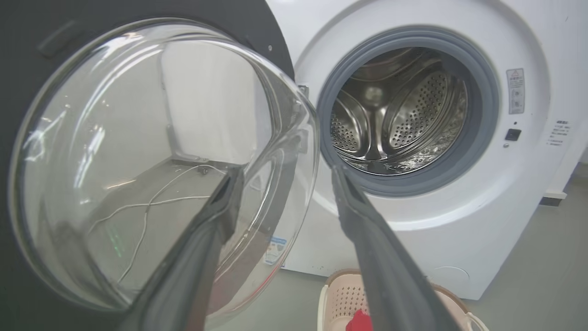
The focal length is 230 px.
1. the drum seen at (394, 123) or the point at (446, 169) nearer to camera
the point at (446, 169)
2. the point at (465, 64) or the point at (469, 214) nearer to camera
the point at (465, 64)
3. the point at (493, 189) or the point at (541, 104) nearer to camera
the point at (541, 104)
4. the point at (449, 252) or the point at (354, 113) nearer to camera
the point at (449, 252)
5. Distance of the drum seen at (394, 123) relative to the point at (354, 113) (cm)?
15.1 cm
